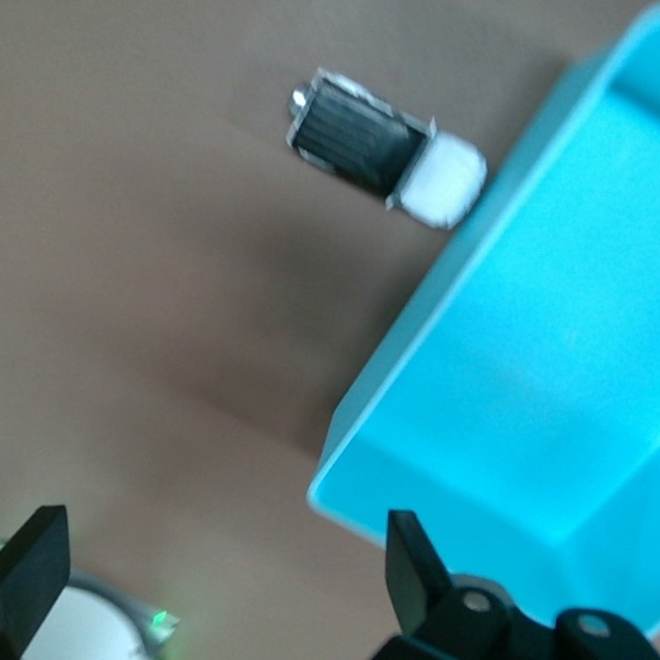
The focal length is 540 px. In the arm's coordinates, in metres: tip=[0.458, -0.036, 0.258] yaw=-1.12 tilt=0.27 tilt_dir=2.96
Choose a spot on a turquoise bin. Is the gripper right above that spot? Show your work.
Turquoise bin: at (531, 407)
Spot straight below the gripper: (305, 293)
Gap right in the picture ≈ 0.173 m
Gap up in the picture ≈ -0.083 m
Picture right, in the arm's axes = (cos(yaw), sin(yaw)) = (cos(-1.12), sin(-1.12)) = (0.436, -0.900)
Picture up, in the arm's axes = (-sin(yaw), cos(yaw)) = (0.900, 0.436)
Move = gap right · picture right + gap up · picture up = 0.173 · (0.436, -0.900) + (-0.083) · (0.900, 0.436) = (0.001, -0.192) m
New position = tip + move = (0.458, -0.036) + (0.001, -0.192) = (0.459, -0.228) m
Distance to move = √(0.001² + (-0.192)²) = 0.192 m
Lined up (within 0.02 m)? 0.192 ≥ 0.02, so no
